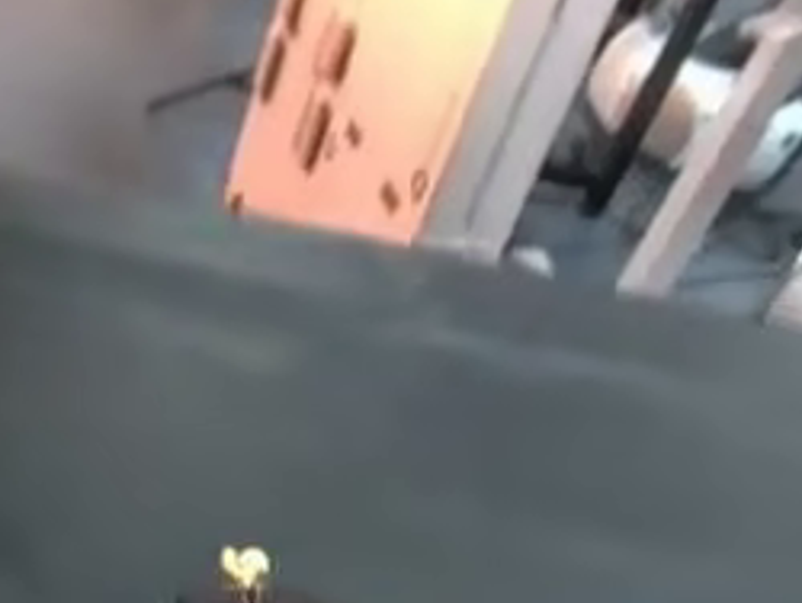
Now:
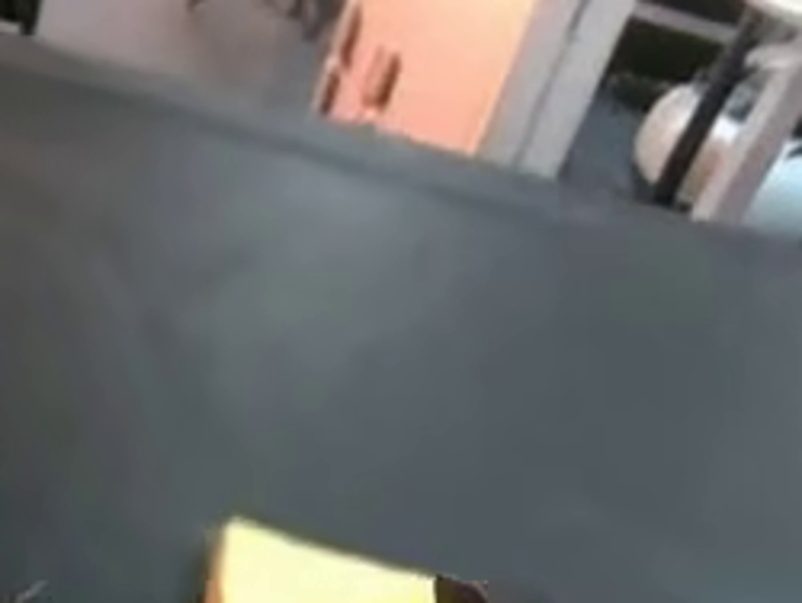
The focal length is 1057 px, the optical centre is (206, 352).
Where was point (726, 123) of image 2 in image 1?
[694, 68]
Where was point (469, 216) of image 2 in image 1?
[519, 379]
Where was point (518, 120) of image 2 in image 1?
[497, 112]
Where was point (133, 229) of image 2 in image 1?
[55, 504]
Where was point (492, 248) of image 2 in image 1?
[558, 438]
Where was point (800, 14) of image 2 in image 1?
out of view
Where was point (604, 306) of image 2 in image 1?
[717, 522]
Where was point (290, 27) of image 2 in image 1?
out of view
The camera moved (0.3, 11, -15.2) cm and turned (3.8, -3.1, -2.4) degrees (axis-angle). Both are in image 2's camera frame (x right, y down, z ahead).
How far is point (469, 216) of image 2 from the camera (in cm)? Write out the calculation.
Same point in image 1: (519, 379)
Lens distortion: small
Corrected for the turn = (519, 379) rotated by (-3.8, 3.1, 2.4) degrees = (581, 465)
Disparity in y = 465 - 216 = 249 px
Pixels from centre = 465 - 352 = 113 px
Depth = (focal length * move down - pixels from centre * move ahead) / disparity = (1057 * 11 - 113 * (-15.2)) / 249 = (11627 - (-1717.6)) / 249 = 13344.6 / 249 = 53.6 cm
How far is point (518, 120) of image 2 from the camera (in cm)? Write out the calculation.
Same point in image 1: (497, 112)
Lens distortion: small
Corrected for the turn = (497, 112) rotated by (-3.8, 3.1, 2.4) degrees = (564, 195)
Disparity in y = 195 - 120 = 75 px
Pixels from centre = 195 - 352 = -157 px
Depth = (focal length * move down - pixels from centre * move ahead) / disparity = (1057 * 11 - (-157) * (-15.2)) / 75 = (11627 - 2386.4) / 75 = 9240.6 / 75 = 123.2 cm
